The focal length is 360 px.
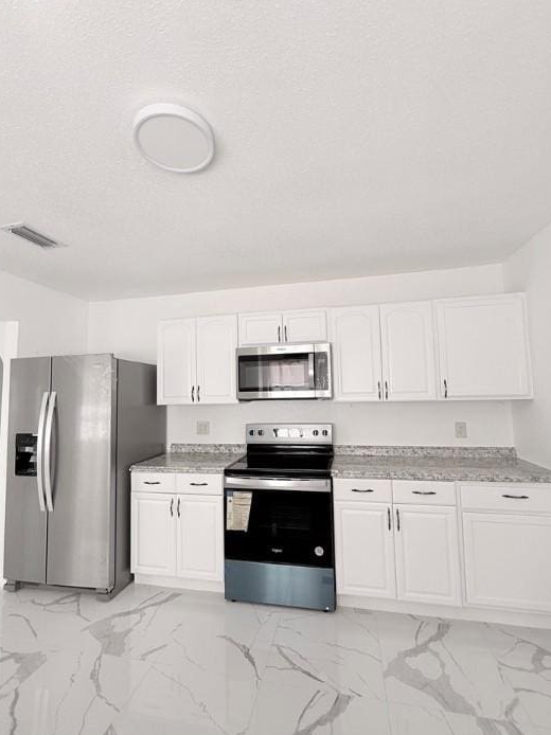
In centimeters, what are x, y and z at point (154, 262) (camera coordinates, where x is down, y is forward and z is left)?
(-79, 275, 91)

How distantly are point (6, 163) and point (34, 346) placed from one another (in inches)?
74.6

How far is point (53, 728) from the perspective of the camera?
5.05 feet

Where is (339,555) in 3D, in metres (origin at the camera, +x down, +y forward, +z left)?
(1.26, 2.41, -0.43)

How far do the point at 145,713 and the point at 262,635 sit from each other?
29.2 inches

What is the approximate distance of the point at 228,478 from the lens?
8.49 feet

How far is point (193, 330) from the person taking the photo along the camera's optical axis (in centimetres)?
312

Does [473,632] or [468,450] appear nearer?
[473,632]

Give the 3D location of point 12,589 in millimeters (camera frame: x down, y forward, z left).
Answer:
(1705, 2746, 2017)

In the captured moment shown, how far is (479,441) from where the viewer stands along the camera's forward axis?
2.88 meters

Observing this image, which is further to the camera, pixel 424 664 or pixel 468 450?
pixel 468 450

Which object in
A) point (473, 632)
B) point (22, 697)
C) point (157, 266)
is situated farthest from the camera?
point (157, 266)

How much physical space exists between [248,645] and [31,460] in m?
2.05

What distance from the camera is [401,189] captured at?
1863 millimetres

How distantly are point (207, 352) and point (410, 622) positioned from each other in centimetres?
240

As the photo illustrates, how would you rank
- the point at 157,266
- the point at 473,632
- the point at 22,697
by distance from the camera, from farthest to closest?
the point at 157,266, the point at 473,632, the point at 22,697

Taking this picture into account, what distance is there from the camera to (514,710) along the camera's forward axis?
1595 mm

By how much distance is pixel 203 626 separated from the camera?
2.24 m

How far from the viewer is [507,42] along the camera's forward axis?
1110mm

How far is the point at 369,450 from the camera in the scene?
3.03 metres

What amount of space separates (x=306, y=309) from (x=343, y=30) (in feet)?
6.39

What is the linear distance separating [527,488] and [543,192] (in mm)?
1673
